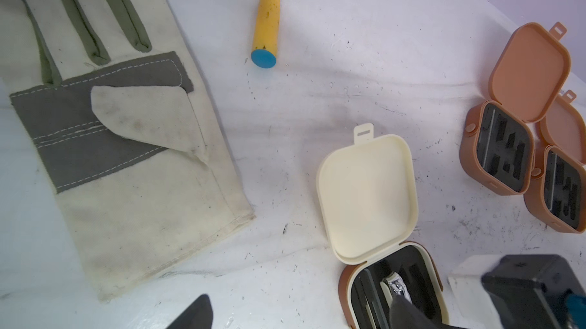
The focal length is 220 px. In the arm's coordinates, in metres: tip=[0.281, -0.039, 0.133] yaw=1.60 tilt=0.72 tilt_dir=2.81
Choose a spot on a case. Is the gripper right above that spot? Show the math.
Case: pixel (366, 174)
Spot straight below the gripper: (268, 266)
Gap right in the picture ≈ 0.091 m
Gap up in the picture ≈ 0.082 m
Picture right, in the arm's axes = (cos(yaw), sin(yaw)) = (cos(1.60), sin(1.60)) = (-0.029, 1.000)
Picture up, in the arm's axes = (-sin(yaw), cos(yaw)) = (-1.000, -0.029)
Move = gap right · picture right + gap up · picture up = 0.091 · (-0.029, 1.000) + 0.082 · (-1.000, -0.029) = (-0.085, 0.089) m
Goal = tip + move = (0.281, -0.039) + (-0.085, 0.089) = (0.196, 0.050) m
Distance to move = √((-0.085)² + 0.089²) = 0.123 m
Lined up (within 0.02 m)? 0.123 ≥ 0.02, so no
